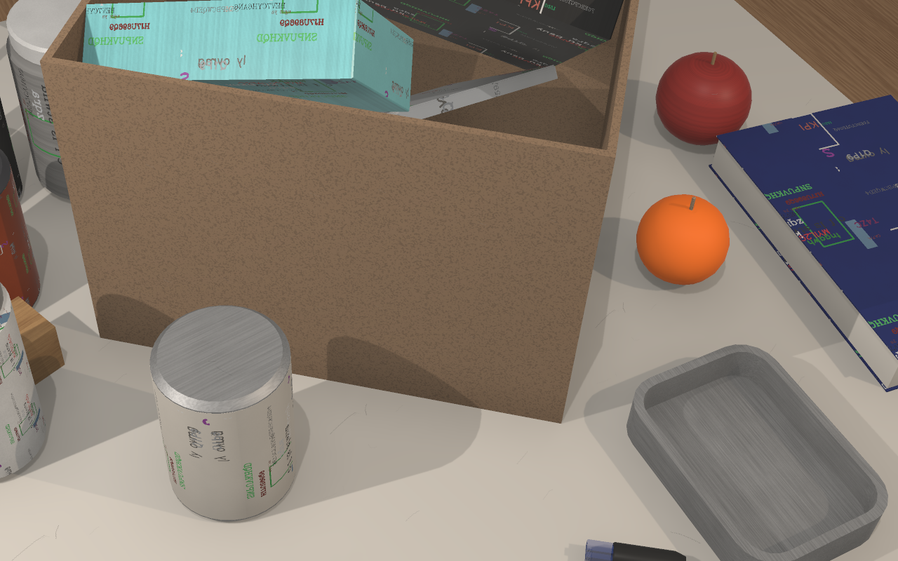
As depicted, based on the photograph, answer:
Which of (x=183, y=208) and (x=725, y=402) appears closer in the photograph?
(x=183, y=208)

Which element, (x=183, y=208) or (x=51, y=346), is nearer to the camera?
(x=183, y=208)

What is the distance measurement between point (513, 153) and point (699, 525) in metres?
0.256

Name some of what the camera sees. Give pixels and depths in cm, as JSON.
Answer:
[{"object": "box", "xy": [261, 48], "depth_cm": 65.9}, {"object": "can", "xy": [226, 411], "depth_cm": 65.2}]

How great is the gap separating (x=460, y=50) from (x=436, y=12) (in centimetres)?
20.8

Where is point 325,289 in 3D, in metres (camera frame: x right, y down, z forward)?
(-0.072, 0.005, 0.743)

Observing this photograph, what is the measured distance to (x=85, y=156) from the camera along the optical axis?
2.303 ft

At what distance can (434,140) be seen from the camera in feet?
2.120

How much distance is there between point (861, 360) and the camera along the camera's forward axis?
0.842m

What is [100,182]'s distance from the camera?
714 millimetres

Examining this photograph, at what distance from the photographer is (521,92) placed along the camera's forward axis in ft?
3.318

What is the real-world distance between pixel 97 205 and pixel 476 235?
220 mm

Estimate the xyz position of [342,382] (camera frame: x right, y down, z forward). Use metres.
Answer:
(-0.068, 0.065, 0.804)

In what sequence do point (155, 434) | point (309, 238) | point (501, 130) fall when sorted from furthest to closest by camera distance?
point (501, 130) > point (155, 434) > point (309, 238)

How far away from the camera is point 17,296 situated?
2.590ft

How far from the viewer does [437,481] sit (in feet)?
2.485

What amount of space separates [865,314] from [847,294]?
1.9cm

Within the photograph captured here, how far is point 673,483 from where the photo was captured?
0.753m
